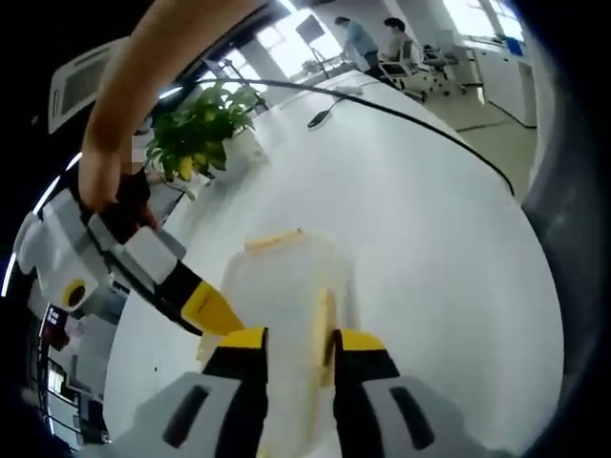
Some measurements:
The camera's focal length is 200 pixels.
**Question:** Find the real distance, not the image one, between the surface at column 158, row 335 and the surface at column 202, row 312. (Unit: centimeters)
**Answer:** 38.3 cm

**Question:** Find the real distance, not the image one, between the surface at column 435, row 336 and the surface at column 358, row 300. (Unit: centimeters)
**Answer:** 8.2 cm

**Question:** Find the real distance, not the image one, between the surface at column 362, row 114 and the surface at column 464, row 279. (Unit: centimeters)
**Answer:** 47.6 cm

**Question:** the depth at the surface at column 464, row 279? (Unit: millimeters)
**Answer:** 131 mm

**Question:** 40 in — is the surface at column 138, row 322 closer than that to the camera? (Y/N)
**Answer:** Y

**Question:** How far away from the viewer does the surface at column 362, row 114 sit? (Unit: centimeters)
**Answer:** 44.0 cm

